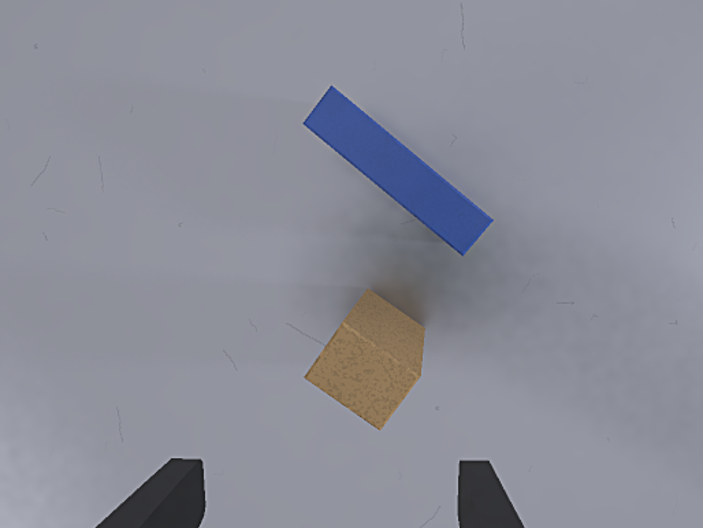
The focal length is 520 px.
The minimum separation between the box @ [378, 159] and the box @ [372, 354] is 4 centimeters.
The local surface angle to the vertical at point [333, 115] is 90 deg.
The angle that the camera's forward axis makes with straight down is 12 deg.
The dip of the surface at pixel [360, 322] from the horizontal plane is 90 deg.
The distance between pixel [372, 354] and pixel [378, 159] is 6 centimeters.
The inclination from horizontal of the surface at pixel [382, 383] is 0 deg.
